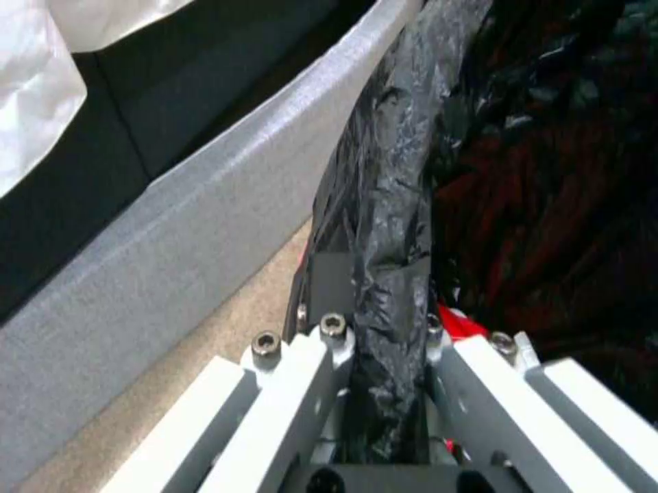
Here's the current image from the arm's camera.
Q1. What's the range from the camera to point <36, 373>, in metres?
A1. Approximately 0.352 m

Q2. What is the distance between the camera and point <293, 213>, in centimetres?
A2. Approximately 55.7 cm

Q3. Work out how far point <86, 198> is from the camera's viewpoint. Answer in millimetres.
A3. Approximately 329 mm

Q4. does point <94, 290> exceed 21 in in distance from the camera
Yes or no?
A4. No

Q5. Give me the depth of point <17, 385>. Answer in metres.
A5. Approximately 0.343 m

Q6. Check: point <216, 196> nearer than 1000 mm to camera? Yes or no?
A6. Yes

